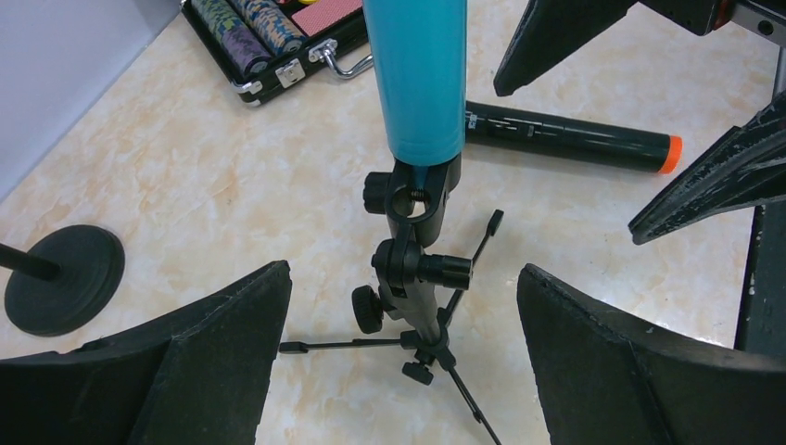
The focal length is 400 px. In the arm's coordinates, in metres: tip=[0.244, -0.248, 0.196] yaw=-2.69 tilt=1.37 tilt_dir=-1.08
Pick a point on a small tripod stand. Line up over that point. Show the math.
Small tripod stand: pixel (411, 271)
Spot straight below the gripper: (399, 274)
Gap right in the image ≈ 0.006 m
Gap up in the image ≈ -0.002 m
Image right, in the arm's axes = (cos(yaw), sin(yaw)) = (cos(-2.69), sin(-2.69)) = (-0.900, -0.436)
Image up, in the arm's axes = (-sin(yaw), cos(yaw)) = (0.436, -0.900)
Move = gap right × image right + gap up × image up = 0.006 × (-0.900, -0.436) + (-0.002) × (0.436, -0.900) = (-0.006, -0.001) m
New position = tip + move = (0.244, -0.248) + (-0.006, -0.001) = (0.238, -0.249) m
Length of the move = √((-0.006)² + (-0.001)²) = 0.006 m
Lined up already (within 0.02 m)? 0.006 < 0.02, so yes
